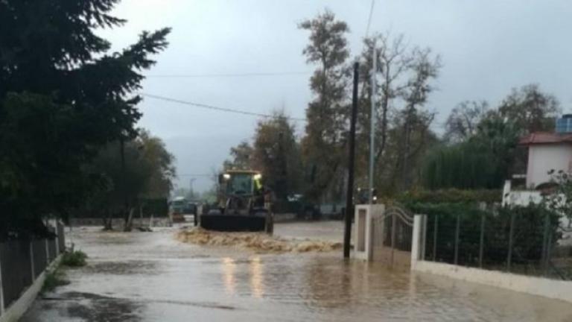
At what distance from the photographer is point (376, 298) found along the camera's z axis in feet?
48.2

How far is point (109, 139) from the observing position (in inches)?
413

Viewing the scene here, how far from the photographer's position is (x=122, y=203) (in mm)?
59625

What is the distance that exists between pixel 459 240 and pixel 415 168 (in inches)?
1873

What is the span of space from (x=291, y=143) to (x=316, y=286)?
182 feet

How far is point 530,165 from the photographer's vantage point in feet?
149

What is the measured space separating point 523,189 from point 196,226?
19203 mm

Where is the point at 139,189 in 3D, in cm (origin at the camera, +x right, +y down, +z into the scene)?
(-1185, 232, 6034)

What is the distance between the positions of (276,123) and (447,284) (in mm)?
56525

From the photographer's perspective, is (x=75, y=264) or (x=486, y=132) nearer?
(x=75, y=264)

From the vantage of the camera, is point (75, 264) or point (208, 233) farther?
point (208, 233)

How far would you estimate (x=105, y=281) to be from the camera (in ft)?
57.3

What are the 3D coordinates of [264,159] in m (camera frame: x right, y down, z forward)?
(-2.06, -0.11, 72.44)

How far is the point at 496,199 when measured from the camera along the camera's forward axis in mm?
39688

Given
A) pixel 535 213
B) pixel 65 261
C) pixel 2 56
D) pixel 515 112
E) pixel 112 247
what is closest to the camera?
pixel 2 56

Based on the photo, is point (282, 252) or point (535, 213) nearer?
point (535, 213)

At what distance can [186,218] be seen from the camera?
7656 cm

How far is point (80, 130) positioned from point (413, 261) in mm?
12888

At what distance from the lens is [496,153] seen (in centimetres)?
5591

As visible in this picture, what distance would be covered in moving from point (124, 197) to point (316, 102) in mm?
19589

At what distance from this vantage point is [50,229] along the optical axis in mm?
14586

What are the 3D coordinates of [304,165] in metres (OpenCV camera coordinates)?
(1.76, 0.40, 72.06)

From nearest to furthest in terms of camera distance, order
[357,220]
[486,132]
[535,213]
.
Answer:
[535,213]
[357,220]
[486,132]
